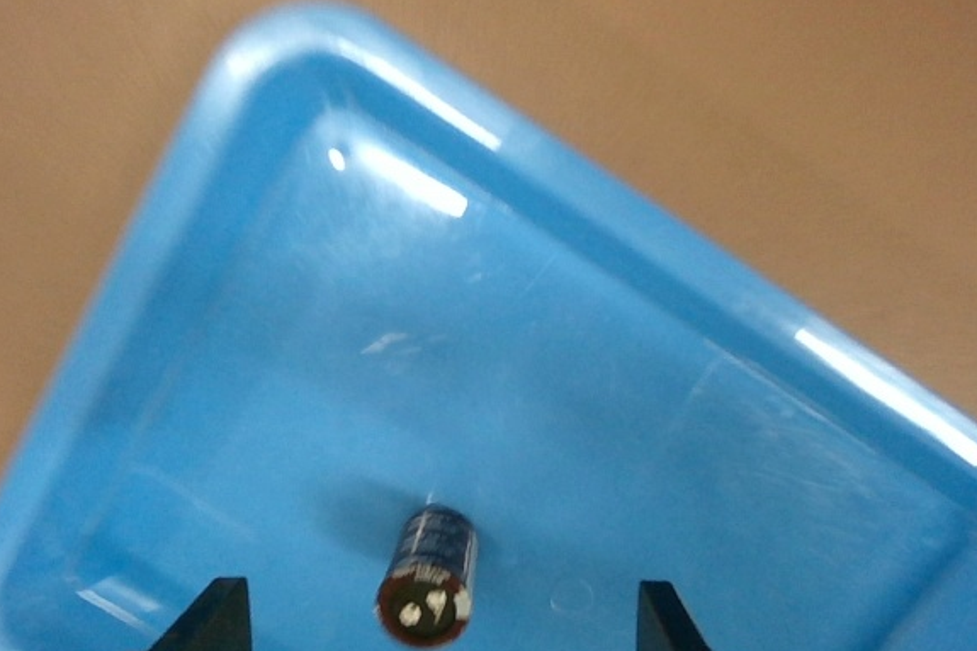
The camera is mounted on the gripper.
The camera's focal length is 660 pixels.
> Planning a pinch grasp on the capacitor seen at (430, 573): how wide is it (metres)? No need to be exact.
0.03 m
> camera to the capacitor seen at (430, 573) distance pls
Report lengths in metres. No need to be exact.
0.20 m
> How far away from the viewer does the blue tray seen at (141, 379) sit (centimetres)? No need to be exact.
23 cm
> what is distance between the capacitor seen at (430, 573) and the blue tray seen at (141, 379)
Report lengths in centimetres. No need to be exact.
12 cm
